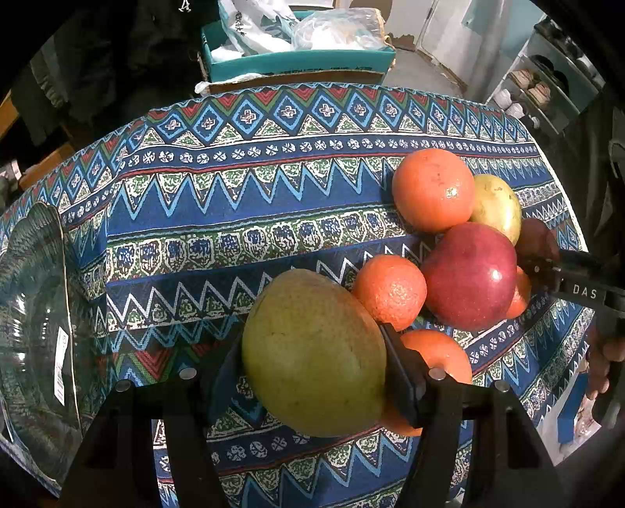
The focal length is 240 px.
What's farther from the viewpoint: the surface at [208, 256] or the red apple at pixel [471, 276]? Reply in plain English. The farther one is the surface at [208, 256].
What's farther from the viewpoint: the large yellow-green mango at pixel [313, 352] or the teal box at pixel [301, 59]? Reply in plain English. The farther one is the teal box.
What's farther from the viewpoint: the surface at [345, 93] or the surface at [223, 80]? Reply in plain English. The farther one is the surface at [223, 80].
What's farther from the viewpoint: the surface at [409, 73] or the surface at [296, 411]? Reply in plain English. The farther one is the surface at [409, 73].
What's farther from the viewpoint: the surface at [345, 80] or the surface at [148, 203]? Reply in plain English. The farther one is the surface at [345, 80].
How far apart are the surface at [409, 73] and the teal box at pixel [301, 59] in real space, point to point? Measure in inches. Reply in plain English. Around 45.2 inches.
